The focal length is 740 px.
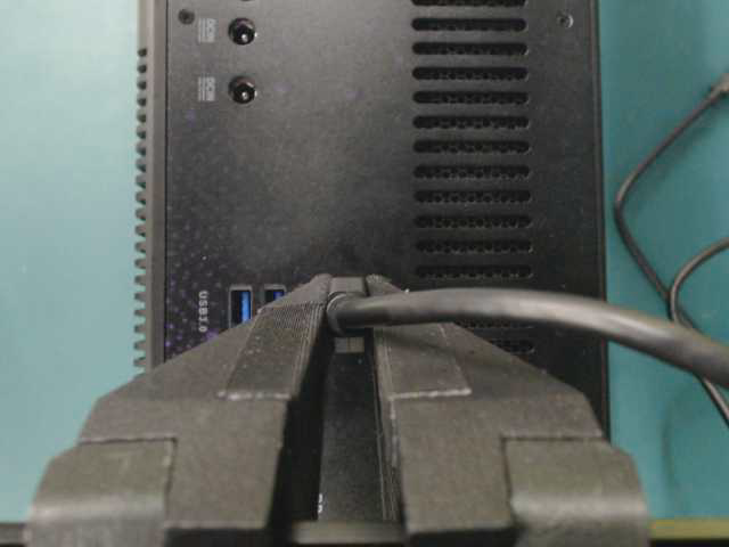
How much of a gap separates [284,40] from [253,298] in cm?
7.0

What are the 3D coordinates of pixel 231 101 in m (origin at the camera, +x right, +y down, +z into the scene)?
(-0.029, -0.051, 0.195)

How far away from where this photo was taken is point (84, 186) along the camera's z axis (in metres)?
0.424

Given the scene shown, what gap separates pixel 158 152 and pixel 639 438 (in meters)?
0.342

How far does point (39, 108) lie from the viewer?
0.423 m

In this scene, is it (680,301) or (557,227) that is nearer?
(557,227)

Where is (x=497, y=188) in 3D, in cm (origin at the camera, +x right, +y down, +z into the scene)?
(4.2, -2.8, 19.5)

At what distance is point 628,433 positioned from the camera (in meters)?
0.422

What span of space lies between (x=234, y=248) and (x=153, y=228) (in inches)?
0.86

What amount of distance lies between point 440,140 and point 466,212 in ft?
0.068

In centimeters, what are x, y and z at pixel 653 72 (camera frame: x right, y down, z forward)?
(19.3, -13.6, 44.1)

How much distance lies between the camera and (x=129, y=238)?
426 mm

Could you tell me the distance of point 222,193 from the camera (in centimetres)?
19.4

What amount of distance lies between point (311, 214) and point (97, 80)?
0.956 ft

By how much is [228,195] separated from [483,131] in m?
0.071

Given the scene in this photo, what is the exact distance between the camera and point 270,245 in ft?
0.634

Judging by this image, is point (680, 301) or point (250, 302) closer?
point (250, 302)

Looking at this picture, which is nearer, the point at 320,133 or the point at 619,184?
the point at 320,133

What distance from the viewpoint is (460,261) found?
0.194m

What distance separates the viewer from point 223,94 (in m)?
0.195

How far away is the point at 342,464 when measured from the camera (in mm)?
191
